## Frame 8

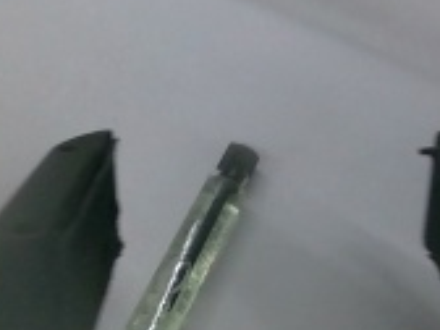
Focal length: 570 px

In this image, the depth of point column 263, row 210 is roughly fourteen centimetres.
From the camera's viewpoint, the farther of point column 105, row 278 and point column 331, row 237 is point column 331, row 237.
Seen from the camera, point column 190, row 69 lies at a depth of seventeen centimetres.
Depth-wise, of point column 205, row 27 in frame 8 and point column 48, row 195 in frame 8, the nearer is point column 48, row 195 in frame 8.
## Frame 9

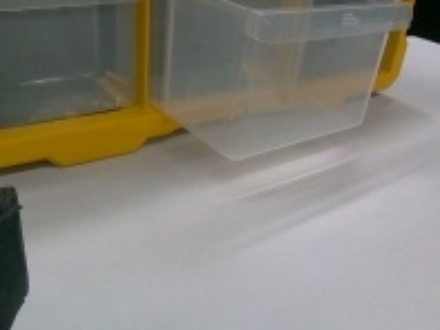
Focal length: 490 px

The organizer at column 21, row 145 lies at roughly twenty-six centimetres from the camera.
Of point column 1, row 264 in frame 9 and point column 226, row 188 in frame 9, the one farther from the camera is point column 226, row 188 in frame 9.
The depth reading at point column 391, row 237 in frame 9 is twenty-six centimetres.
